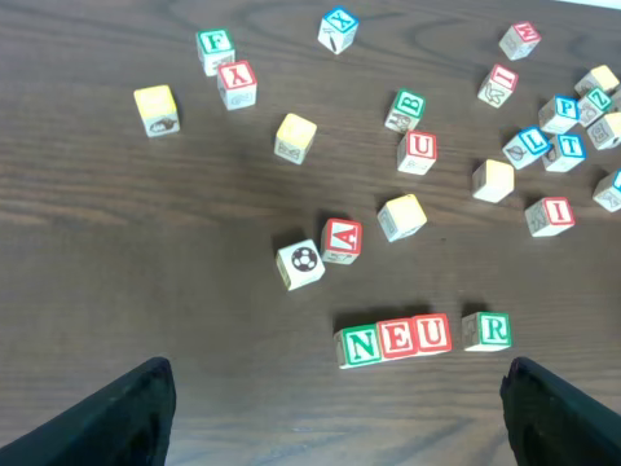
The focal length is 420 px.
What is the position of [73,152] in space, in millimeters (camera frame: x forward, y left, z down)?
(379, 207, -71)

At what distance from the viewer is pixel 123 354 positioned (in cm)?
32.7

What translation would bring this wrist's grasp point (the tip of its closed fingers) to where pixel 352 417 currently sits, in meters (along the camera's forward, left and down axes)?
(0.240, -0.029, 0.114)

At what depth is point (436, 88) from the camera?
477 mm

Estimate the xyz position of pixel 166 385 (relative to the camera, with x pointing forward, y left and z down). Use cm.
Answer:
(9.6, 3.2, 3.4)

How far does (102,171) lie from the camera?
0.38 metres

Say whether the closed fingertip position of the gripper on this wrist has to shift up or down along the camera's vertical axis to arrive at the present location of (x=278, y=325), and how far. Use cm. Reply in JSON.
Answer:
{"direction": "down", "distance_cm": 4.3}

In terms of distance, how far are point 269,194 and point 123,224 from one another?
12.7 cm

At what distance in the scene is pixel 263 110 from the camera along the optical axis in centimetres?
42.7

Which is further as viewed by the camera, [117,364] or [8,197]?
[8,197]

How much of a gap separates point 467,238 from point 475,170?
8.3 cm

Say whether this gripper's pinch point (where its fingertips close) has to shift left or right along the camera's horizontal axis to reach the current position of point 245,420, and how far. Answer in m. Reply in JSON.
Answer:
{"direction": "left", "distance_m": 0.054}

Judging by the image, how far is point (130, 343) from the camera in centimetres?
33.0

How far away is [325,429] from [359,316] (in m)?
0.09

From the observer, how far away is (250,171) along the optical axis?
40.0 cm

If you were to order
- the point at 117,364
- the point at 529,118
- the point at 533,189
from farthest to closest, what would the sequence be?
1. the point at 529,118
2. the point at 533,189
3. the point at 117,364

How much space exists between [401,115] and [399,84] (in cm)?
6.9

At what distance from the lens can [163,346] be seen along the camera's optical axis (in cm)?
33.3

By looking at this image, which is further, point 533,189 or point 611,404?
point 533,189

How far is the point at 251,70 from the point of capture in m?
0.41

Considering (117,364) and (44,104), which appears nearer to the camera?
(117,364)

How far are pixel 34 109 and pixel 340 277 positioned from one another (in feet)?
1.02

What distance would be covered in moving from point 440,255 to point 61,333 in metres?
0.33

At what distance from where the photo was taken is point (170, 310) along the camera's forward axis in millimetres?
344

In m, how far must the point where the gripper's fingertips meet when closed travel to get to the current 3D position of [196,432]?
0.26

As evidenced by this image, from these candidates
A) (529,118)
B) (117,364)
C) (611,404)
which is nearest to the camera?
(117,364)

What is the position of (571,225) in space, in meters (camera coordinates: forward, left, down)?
(0.403, -0.261, -0.007)
